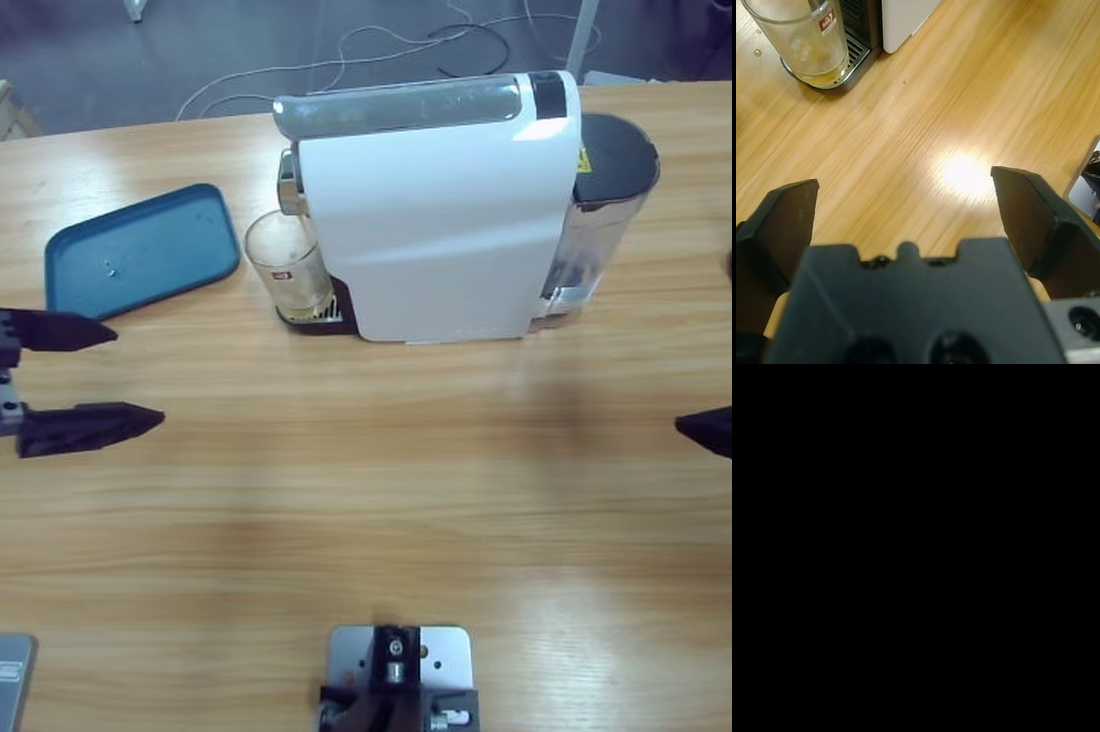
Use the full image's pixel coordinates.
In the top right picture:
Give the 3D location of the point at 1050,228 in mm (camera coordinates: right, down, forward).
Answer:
(43, 15, 76)

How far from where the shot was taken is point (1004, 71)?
12.17 inches

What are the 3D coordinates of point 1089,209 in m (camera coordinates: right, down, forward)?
(0.203, 0.033, 0.279)

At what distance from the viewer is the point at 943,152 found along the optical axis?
0.278m

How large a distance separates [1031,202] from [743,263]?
0.102m

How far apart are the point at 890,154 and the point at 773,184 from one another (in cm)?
13.8

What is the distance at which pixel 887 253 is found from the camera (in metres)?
0.247

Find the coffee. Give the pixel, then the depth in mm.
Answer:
(822, 73), 229 mm

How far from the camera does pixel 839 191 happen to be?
0.252 metres

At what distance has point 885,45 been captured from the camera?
0.878 feet

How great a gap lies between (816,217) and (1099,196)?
13.12 inches

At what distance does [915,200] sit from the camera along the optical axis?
0.861ft

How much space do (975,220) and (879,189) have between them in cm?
11.8

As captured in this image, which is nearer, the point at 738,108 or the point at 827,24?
the point at 827,24

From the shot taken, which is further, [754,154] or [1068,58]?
[1068,58]

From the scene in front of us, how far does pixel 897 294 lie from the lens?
0.046m

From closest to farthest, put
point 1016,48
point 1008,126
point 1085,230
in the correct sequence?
point 1085,230 < point 1008,126 < point 1016,48

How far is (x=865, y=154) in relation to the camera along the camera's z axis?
0.264 metres
